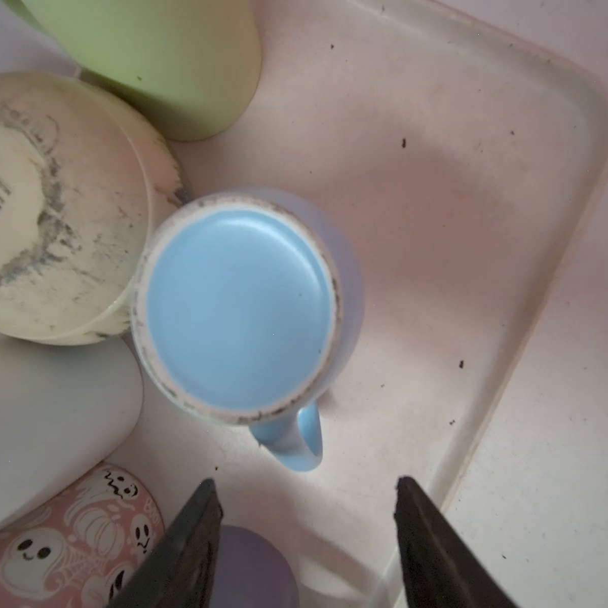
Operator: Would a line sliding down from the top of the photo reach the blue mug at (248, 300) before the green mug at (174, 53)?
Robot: No
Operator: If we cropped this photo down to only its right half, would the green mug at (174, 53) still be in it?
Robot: No
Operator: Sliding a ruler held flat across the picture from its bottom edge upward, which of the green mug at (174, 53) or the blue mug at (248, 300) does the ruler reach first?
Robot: The blue mug
